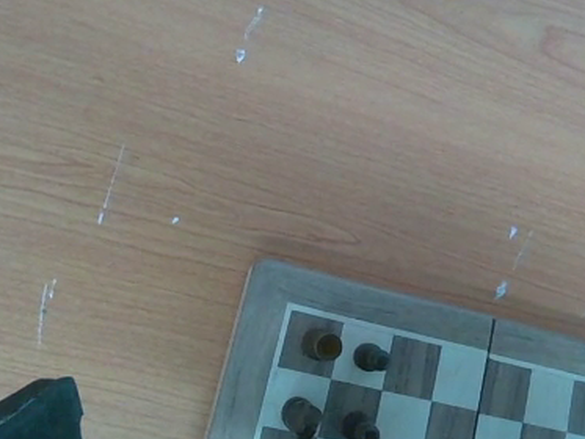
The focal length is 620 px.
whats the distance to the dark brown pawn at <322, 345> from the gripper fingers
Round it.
About 9 inches.
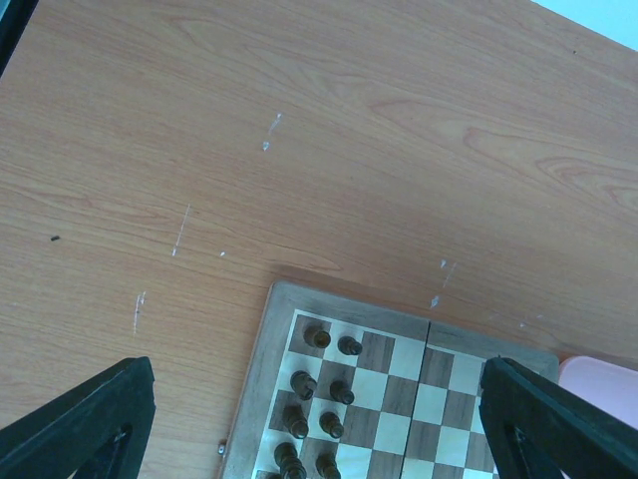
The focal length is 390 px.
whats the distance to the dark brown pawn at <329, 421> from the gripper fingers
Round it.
About 9 inches.
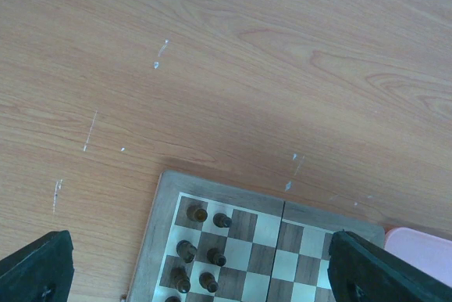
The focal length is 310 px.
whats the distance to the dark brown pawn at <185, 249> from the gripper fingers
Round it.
About 8 inches.
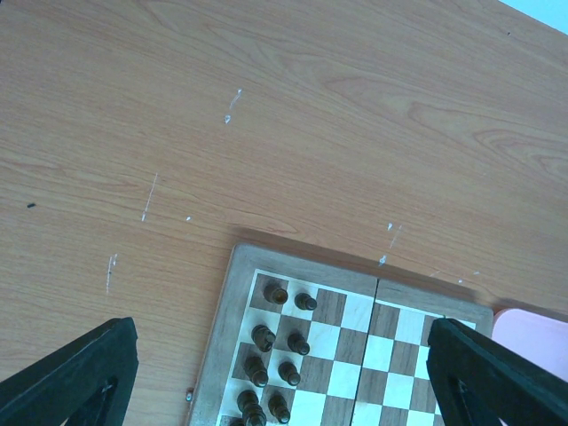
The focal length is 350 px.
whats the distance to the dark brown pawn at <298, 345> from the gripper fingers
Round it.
About 9 inches.
